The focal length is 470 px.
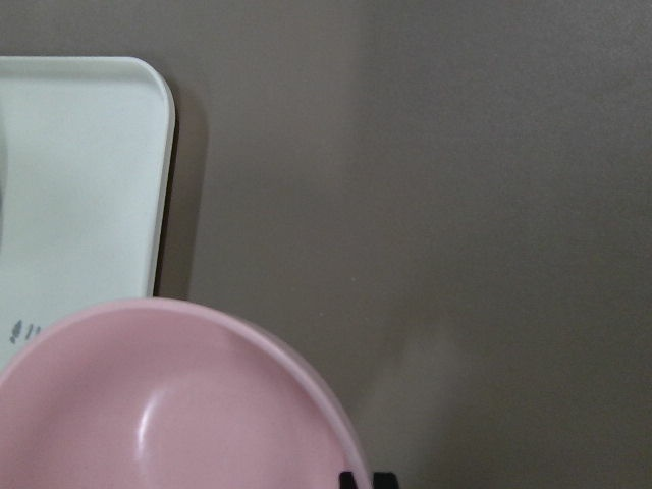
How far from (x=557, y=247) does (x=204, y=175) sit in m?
0.18

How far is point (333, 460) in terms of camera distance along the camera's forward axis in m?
0.17

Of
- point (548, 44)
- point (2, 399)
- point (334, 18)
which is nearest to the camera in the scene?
point (2, 399)

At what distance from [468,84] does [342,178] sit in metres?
0.07

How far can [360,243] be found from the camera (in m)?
0.23

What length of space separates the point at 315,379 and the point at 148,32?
0.22m

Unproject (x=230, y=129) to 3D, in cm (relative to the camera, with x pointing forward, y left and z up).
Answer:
(25.5, 5.2, 6.1)

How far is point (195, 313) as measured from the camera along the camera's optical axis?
17.4 centimetres

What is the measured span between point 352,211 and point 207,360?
0.318ft

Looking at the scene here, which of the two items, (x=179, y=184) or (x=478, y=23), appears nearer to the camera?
(x=478, y=23)

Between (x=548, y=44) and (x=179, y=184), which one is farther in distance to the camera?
(x=179, y=184)

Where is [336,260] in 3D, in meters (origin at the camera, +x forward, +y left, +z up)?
(0.233, -0.005, -0.009)

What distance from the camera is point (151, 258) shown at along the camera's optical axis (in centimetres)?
26.4

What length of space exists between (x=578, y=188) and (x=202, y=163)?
18.7cm

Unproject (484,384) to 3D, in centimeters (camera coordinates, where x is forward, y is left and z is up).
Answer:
(20.8, -6.9, -6.2)

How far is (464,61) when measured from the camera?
0.21 m

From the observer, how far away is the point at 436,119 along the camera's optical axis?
21.7cm

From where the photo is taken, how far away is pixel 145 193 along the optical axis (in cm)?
27.3

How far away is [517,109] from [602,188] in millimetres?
48

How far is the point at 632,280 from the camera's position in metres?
0.19

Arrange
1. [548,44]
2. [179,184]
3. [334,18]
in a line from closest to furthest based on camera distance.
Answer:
[548,44] → [334,18] → [179,184]

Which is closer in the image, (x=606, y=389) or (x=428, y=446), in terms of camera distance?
(x=606, y=389)

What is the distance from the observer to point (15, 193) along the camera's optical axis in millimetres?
312
